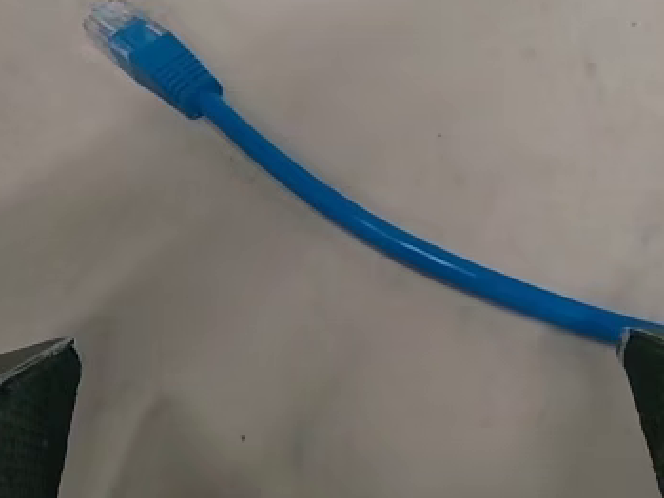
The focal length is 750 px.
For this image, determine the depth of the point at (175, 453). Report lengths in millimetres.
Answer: The camera is 107 millimetres from the point at (175, 453).
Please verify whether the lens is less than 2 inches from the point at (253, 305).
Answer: nope
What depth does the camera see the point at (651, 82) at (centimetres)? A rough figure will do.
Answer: Estimated at 15 centimetres.
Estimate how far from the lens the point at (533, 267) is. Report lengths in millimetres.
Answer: The point at (533, 267) sits about 123 millimetres away.
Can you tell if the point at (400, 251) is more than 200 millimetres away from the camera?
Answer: nope
